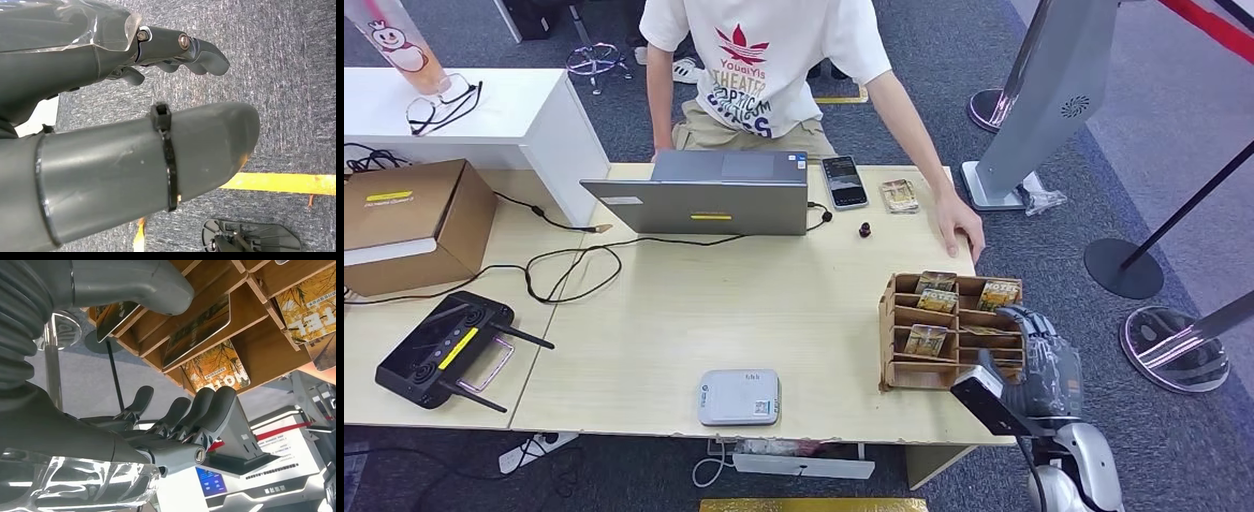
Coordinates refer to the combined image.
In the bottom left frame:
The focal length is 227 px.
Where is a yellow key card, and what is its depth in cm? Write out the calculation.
Location: (216, 367)
Opposite edges: (192, 386), (240, 360)
Size in pixels = √((240 - 192)² + (386 - 360)²) = 55 px
Real size ≈ 5.0 cm
Depth = focal length × real size / size in pixels = 227 × 5.0 / 55 = 20.6 cm
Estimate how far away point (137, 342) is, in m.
0.18
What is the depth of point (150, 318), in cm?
16.9
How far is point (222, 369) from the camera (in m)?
0.20
